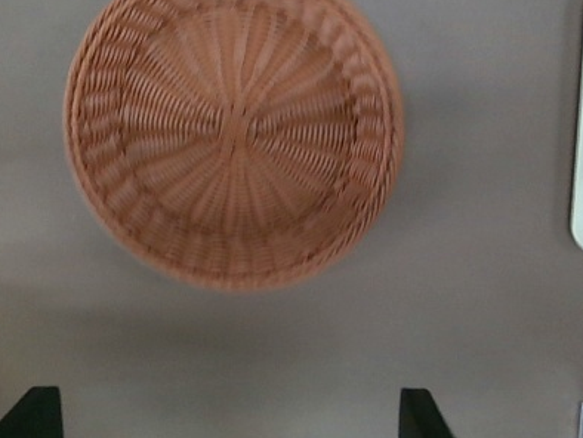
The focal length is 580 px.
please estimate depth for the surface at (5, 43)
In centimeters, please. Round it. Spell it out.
Fifty-two centimetres
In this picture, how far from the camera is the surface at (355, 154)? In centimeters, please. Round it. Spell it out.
Fifty-three centimetres
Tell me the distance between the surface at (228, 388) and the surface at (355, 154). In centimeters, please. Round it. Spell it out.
Thirty-one centimetres
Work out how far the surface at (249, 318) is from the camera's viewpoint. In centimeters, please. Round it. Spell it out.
Sixty-two centimetres
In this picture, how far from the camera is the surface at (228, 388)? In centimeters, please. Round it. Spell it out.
Sixty-five centimetres
